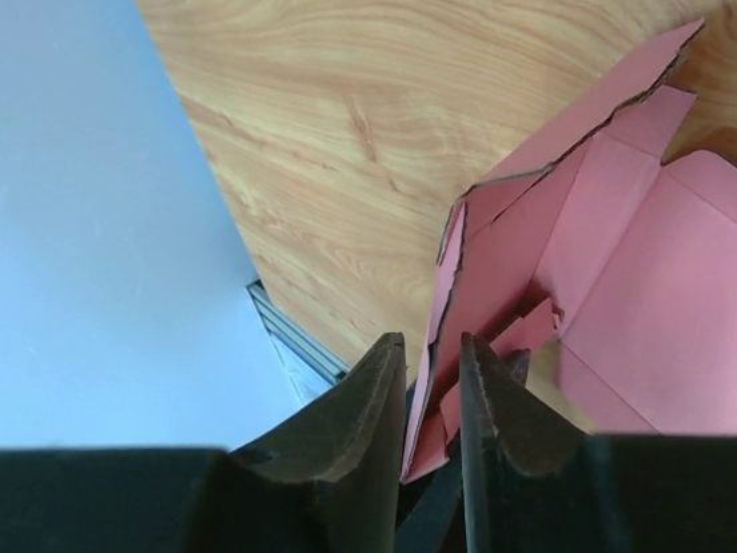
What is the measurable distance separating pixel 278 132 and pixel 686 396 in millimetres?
314

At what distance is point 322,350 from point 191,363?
204mm

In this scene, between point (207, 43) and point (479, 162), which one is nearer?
point (479, 162)

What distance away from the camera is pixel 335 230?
16.79 inches

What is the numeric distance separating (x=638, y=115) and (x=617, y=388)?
0.135 metres

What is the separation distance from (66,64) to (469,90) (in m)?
0.467

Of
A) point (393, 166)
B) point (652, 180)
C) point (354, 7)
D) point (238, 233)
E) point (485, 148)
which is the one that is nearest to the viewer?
point (652, 180)

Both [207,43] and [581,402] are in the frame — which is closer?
[581,402]

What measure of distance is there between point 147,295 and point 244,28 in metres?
0.398

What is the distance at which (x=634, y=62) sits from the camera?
0.147 m

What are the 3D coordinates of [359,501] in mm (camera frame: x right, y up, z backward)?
(-1, -24, -62)

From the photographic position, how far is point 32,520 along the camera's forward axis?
0.034 metres

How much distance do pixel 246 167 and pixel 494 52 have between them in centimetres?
34.5

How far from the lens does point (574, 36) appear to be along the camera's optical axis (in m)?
0.177

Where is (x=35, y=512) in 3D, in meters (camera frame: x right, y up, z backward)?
(-0.018, -0.013, -0.034)

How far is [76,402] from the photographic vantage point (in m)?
0.685

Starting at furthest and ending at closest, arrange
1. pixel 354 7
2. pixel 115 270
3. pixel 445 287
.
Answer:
pixel 115 270 → pixel 354 7 → pixel 445 287

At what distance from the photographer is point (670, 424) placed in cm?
23.3

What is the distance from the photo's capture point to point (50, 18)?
1.749 feet

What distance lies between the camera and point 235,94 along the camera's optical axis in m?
0.443

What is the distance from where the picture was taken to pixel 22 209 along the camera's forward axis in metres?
0.581

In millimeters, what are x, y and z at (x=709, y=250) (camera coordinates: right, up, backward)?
(110, 8, -173)

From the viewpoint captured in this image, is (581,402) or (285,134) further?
(285,134)
